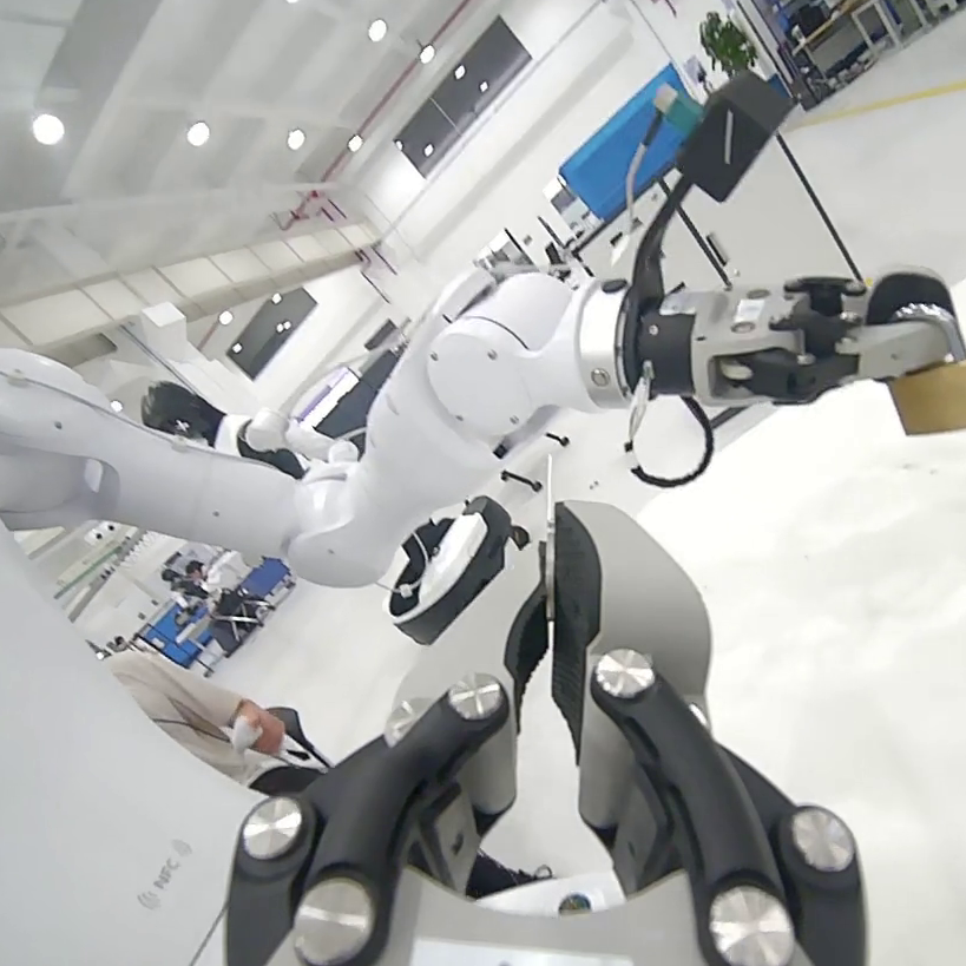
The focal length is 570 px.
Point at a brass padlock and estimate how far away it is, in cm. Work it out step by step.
Position in the image: (947, 398)
Edge pixels: (933, 367), (955, 432)
Size in the image = √((955 − 933)² + (432 − 367)²) = 69 px
True size ≈ 3.2 cm
Distance = focal length × true size / size in the image = 570 × 3.2 / 69 = 26.4 cm
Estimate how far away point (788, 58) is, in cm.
444.3
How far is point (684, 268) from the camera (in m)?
1.92
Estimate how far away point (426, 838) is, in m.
0.07
